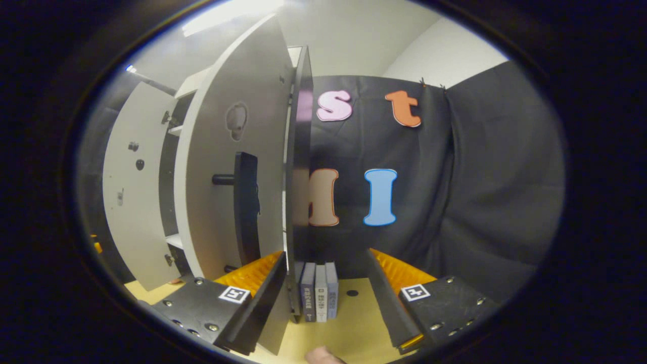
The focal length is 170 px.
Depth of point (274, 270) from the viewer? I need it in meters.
0.11 meters.

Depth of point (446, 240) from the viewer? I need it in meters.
0.69 meters.

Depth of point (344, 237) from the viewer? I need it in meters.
0.83 meters.

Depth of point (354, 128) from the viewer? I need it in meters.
0.81 meters.

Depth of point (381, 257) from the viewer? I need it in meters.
0.12 meters.

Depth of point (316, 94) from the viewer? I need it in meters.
0.83 meters.

